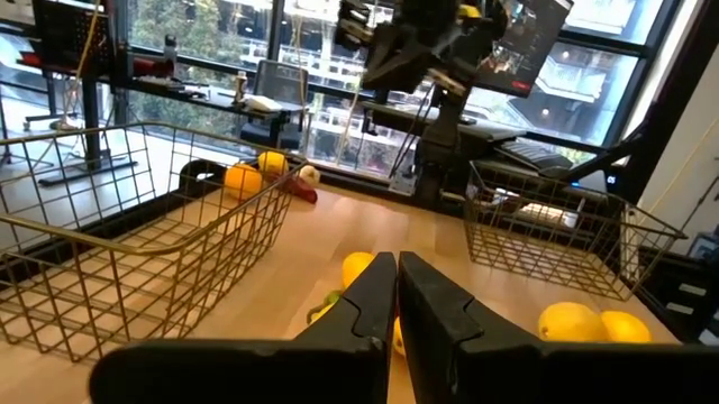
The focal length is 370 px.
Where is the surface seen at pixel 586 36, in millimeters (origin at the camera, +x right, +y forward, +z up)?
(1726, 2771, 1309)

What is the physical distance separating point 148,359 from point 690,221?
3.49 meters

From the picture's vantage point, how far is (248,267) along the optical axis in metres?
0.42

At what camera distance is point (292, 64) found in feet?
10.70

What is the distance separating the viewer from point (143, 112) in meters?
3.38

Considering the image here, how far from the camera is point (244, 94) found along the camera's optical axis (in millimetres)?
2481

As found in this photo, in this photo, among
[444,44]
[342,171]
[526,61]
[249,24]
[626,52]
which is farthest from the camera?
[249,24]

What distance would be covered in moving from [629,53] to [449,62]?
3.14 meters

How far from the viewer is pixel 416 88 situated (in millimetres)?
431

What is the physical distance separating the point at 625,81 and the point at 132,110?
167.36 inches

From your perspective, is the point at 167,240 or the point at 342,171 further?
the point at 342,171

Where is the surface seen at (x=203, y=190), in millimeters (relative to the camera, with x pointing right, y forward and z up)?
(-263, 600, 27)

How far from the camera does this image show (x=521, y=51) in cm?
122.1

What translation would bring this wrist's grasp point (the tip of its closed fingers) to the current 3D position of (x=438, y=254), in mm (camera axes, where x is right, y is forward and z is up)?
(109, 460, -56)

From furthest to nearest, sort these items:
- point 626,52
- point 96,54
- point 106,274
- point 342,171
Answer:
point 626,52, point 96,54, point 342,171, point 106,274

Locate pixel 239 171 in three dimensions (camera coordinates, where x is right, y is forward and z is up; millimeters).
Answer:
(-203, 600, 58)

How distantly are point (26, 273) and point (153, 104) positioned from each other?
352.6 centimetres

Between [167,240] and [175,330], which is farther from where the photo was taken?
[167,240]

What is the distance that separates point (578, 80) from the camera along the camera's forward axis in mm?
2901

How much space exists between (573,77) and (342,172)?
2.88m

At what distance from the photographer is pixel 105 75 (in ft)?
7.19

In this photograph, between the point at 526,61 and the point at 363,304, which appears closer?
the point at 363,304

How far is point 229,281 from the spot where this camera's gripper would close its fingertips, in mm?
329

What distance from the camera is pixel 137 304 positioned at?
33.0cm

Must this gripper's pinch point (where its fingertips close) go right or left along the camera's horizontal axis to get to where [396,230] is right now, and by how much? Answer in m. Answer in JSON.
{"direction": "right", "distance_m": 0.047}

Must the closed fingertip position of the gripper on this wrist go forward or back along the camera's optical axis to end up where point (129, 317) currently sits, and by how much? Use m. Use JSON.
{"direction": "forward", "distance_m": 0.205}

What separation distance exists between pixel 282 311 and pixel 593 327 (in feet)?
1.04
